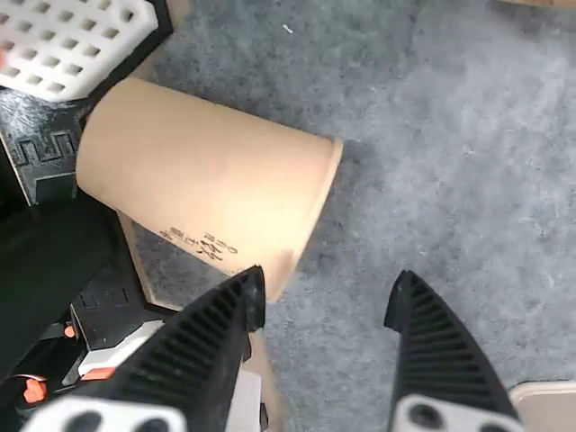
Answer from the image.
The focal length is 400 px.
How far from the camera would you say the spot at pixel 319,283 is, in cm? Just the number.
22.0
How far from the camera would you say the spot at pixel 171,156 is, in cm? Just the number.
15.6
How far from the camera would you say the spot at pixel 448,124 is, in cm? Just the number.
19.4
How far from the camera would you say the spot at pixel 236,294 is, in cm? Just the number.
12.1
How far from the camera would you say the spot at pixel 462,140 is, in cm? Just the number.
19.6
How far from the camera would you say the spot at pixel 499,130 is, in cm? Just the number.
19.5
